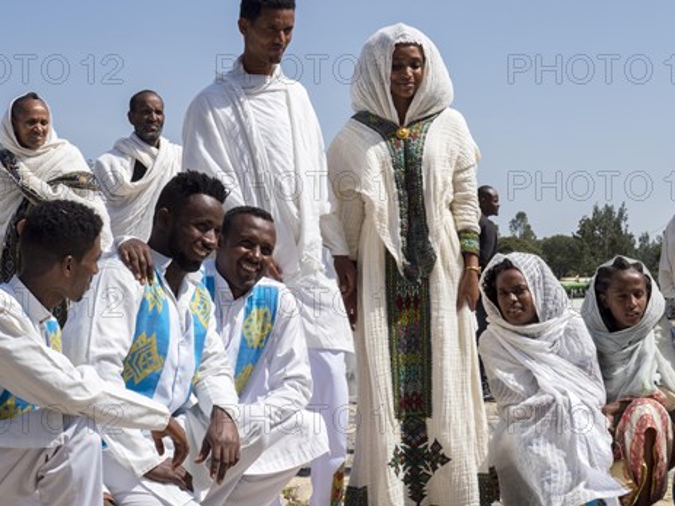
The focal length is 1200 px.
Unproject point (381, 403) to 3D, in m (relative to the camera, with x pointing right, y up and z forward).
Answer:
(0.21, -0.71, 5.65)

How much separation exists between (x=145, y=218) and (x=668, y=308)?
12.5ft

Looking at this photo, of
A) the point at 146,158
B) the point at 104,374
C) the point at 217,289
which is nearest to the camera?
the point at 104,374

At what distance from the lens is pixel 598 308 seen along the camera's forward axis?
6.02m

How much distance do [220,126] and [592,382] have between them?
7.06ft

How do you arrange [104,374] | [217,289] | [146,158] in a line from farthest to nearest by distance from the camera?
[146,158] > [217,289] > [104,374]

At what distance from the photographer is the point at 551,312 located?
19.2ft

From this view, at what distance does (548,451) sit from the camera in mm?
5543

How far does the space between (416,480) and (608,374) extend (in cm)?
113

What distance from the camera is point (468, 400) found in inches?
225

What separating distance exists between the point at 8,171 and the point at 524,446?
365 cm

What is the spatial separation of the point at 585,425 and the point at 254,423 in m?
1.69

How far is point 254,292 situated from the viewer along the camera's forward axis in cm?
522

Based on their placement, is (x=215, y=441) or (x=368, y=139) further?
(x=368, y=139)

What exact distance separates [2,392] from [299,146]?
2.18 m

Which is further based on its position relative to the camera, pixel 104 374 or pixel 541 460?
pixel 541 460

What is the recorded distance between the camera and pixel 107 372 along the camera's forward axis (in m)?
4.33

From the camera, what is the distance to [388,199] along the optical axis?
5757 mm

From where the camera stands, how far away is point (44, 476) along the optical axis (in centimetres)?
389

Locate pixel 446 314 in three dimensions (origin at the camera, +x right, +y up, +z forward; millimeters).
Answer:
(520, -291, 5685)

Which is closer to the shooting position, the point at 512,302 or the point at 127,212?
the point at 512,302

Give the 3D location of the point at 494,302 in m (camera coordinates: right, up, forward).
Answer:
(0.79, -0.25, 5.99)

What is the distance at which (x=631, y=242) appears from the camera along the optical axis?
5661 cm
